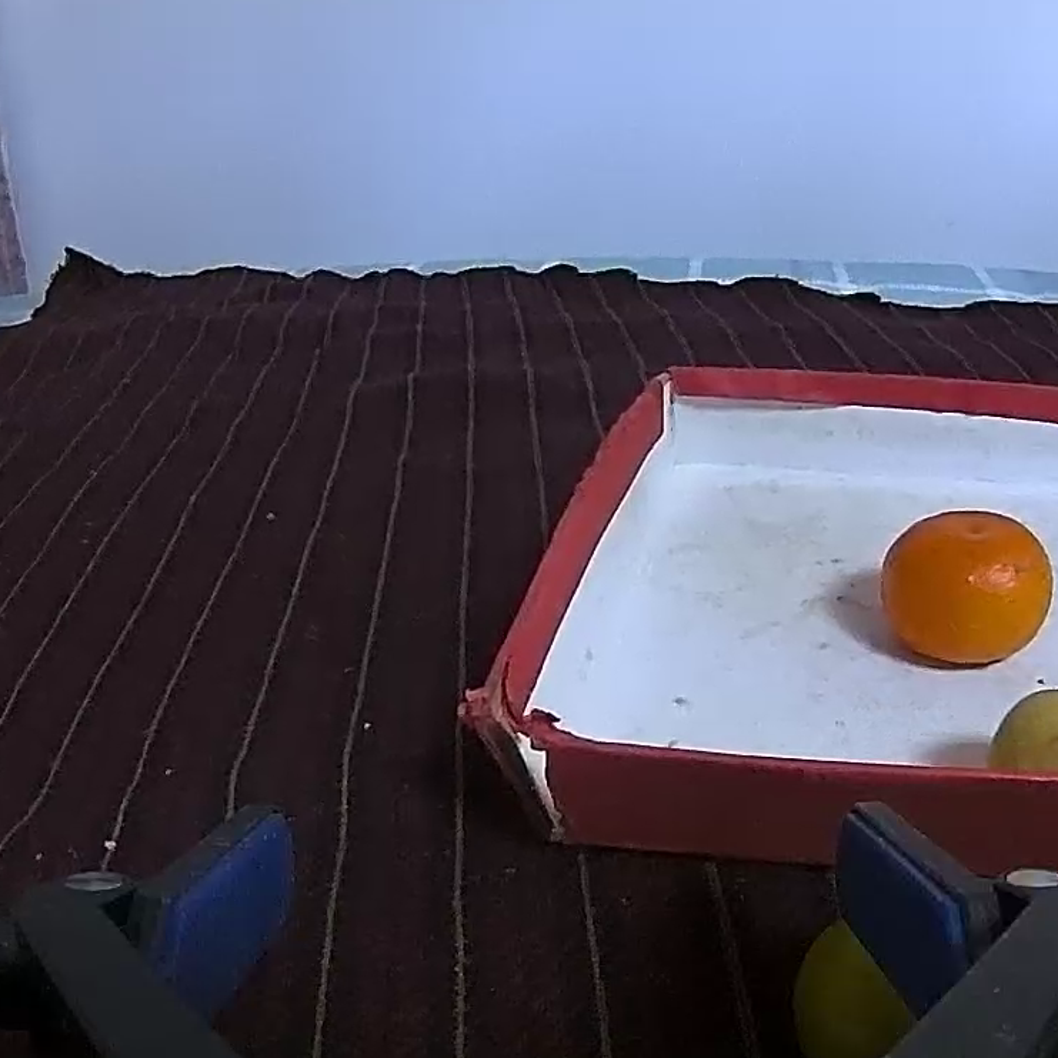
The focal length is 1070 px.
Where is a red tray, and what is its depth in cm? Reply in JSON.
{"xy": [700, 683], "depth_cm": 25.7}
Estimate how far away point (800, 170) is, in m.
0.85
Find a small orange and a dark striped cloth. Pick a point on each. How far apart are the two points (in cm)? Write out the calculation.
Small orange: pixel (961, 578), depth ≈ 24.6 cm
Dark striped cloth: pixel (207, 547), depth ≈ 33.2 cm
Difference in the image plane ≈ 21.1 cm
Depth difference = 33.2 - 24.6 = 8.6 cm
Straight-line distance = √(difference in the image plane² + depth difference²) = √(21.1² + 8.6²) = 22.8 cm
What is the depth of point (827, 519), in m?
0.33
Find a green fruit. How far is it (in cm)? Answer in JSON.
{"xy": [850, 1017], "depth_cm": 14.5}
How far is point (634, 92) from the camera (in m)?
0.85
